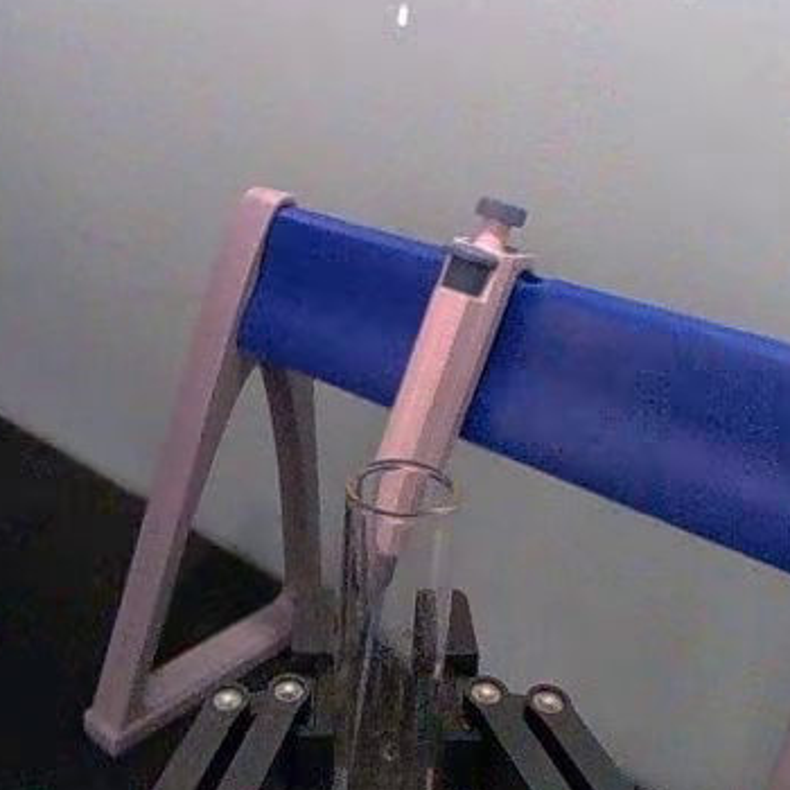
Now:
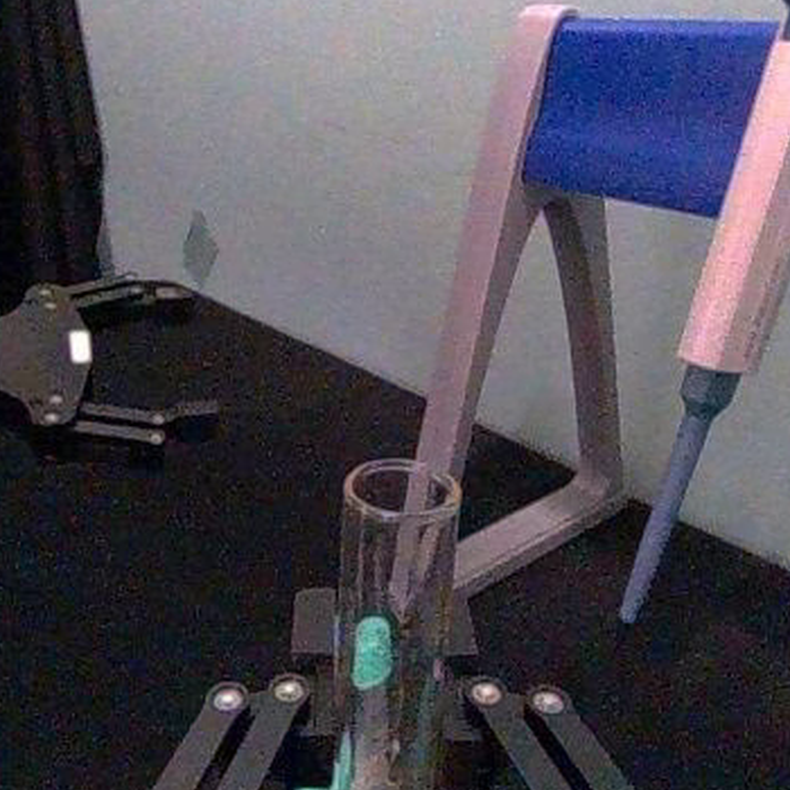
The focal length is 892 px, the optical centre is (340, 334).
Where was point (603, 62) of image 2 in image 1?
[312, 254]
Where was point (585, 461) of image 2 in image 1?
[289, 583]
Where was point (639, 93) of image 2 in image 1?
[340, 288]
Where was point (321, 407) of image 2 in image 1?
[41, 512]
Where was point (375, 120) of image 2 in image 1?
[117, 233]
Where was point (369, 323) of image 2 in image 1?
[97, 425]
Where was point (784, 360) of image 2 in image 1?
[458, 503]
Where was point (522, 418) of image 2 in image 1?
[237, 531]
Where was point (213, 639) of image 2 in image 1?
out of view
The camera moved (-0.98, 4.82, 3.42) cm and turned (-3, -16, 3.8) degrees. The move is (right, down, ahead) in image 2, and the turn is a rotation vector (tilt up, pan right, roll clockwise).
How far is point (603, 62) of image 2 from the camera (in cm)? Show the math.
Same point in image 1: (312, 254)
Lens distortion: small
Without the rotation = (312, 254) rotated by (3, 16, -3.8) degrees = (559, 197)
Shift in y = 197 − 62 = 135 px
Pixels from centre = 197 − 334 = -137 px
Depth = (focal length × move down − pixels from centre × move ahead) / shift = (892 × 4.82 − (-137) × 3.42) / 135 = (4299.44 − (-468.54)) / 135 = 4767.98 / 135 = 35.3 cm
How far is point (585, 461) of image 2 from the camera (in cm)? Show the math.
Same point in image 1: (289, 583)
Lens distortion: small
Without the rotation = (289, 583) rotated by (3, 16, -3.8) degrees = (556, 533)
Shift in y = 533 − 461 = 72 px
Pixels from centre = 533 − 334 = 199 px
Depth = (focal length × move down − pixels from centre × move ahead) / shift = (892 × 4.82 − 199 × 3.42) / 72 = (4299.44 − 680.58) / 72 = 3618.86 / 72 = 50.3 cm
